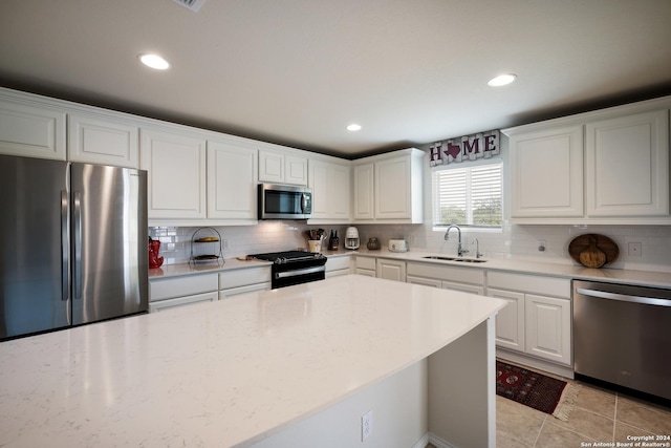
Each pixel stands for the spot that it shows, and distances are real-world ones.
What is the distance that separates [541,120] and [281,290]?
298 centimetres

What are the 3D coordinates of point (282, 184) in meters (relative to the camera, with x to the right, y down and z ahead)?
(-0.63, -0.47, 3.64)

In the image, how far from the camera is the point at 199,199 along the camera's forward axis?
9.75 ft

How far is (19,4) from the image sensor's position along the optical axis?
1405 mm

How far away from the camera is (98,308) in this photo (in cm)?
213

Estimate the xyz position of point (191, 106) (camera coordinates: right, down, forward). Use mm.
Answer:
(-1249, -1018, 2660)

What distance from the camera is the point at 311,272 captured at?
11.5ft

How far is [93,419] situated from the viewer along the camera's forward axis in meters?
0.65

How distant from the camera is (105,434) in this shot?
23.8 inches

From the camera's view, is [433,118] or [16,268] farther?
[433,118]

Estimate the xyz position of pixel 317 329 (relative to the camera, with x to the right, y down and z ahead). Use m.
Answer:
(-0.07, 0.42, 1.21)

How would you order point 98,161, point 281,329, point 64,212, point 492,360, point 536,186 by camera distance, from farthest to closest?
point 536,186
point 98,161
point 64,212
point 492,360
point 281,329

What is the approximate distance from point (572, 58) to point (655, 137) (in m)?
1.11

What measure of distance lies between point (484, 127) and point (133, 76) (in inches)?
126

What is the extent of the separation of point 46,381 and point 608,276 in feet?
10.7

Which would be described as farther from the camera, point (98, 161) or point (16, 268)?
point (98, 161)

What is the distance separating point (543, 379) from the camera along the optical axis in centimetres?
253

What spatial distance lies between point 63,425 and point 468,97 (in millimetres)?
2859

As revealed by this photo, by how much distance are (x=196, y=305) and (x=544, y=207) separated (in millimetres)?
2973

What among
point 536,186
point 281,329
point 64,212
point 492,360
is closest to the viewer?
point 281,329

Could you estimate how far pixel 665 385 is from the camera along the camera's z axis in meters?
2.08

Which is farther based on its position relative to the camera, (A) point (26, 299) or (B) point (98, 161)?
(B) point (98, 161)

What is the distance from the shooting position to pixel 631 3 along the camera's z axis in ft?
4.66
